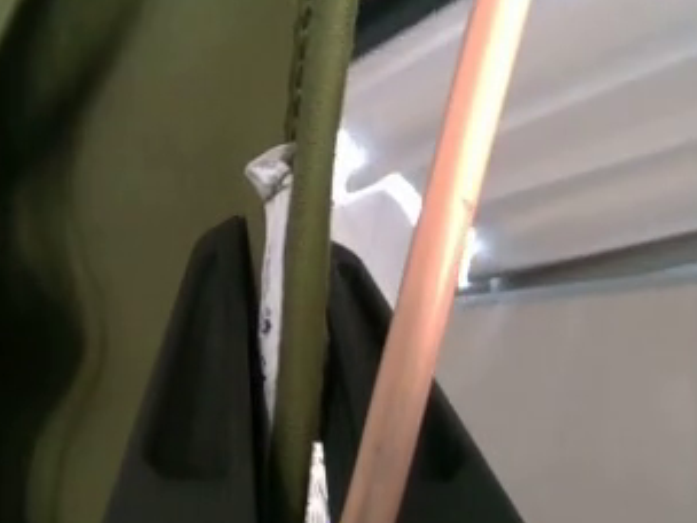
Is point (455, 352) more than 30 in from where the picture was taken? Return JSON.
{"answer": true}
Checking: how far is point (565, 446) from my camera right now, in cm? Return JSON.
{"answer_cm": 125.6}
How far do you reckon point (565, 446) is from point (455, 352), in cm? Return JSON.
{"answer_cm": 30.1}
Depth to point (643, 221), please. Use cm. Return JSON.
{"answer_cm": 149.3}
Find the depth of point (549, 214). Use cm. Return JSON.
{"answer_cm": 162.0}
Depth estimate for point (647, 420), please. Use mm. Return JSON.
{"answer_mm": 1197}
